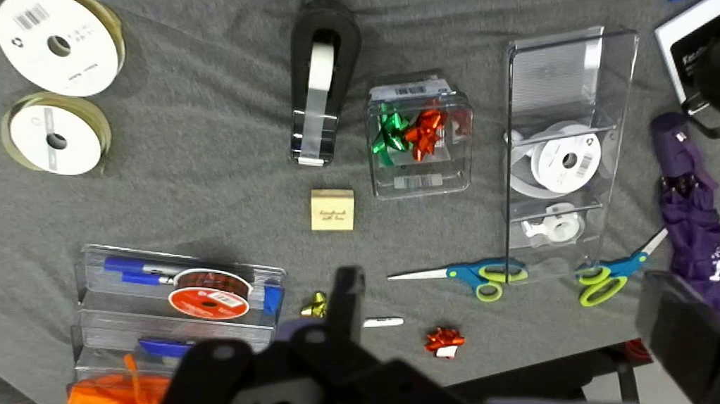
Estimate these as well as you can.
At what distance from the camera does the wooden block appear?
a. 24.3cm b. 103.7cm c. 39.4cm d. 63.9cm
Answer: d
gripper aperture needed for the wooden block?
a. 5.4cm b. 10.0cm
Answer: a
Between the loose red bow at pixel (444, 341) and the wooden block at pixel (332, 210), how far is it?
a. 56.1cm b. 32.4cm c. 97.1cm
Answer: b
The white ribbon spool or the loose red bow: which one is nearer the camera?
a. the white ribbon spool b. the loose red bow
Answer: a
